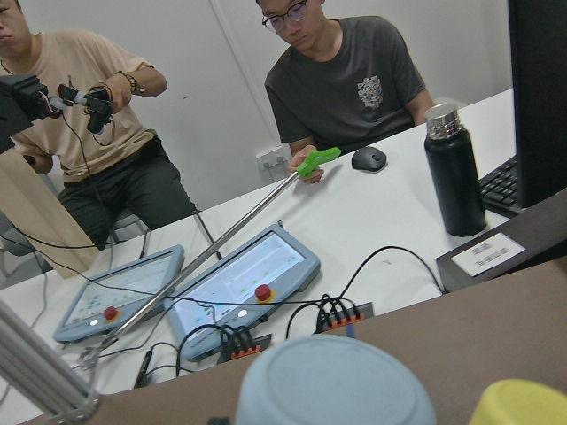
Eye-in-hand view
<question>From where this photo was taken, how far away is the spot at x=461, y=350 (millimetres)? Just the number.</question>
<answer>423</answer>
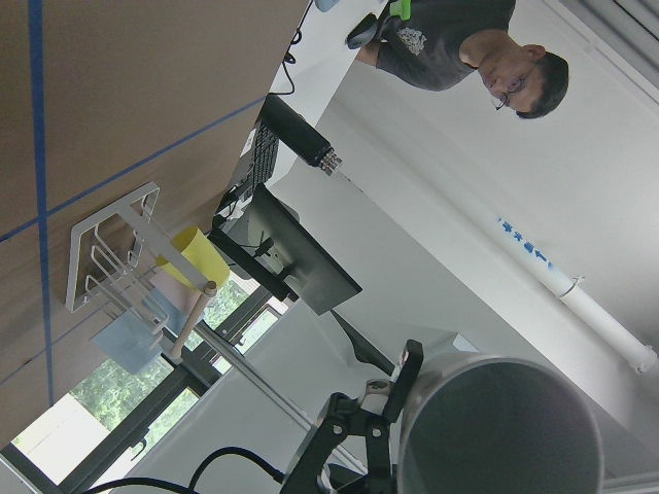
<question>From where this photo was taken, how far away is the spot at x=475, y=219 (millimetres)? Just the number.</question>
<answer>2577</answer>
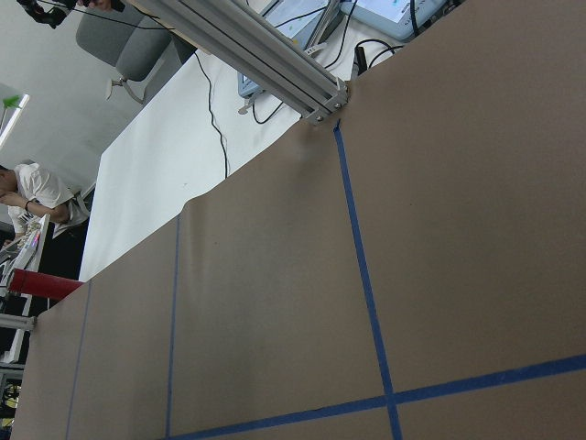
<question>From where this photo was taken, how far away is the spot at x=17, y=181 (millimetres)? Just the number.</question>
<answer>2344</answer>
